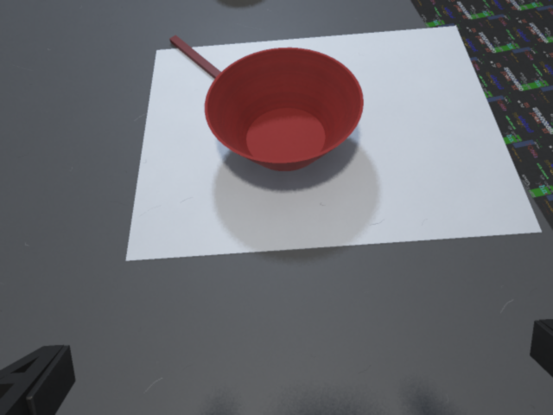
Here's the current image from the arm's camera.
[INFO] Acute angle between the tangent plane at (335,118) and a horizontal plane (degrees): 59
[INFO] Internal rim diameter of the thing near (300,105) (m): 0.12
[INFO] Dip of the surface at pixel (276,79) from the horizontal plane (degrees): 59
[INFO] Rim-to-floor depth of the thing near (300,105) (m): 0.05
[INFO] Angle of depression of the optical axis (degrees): 58
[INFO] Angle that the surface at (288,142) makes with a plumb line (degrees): 90
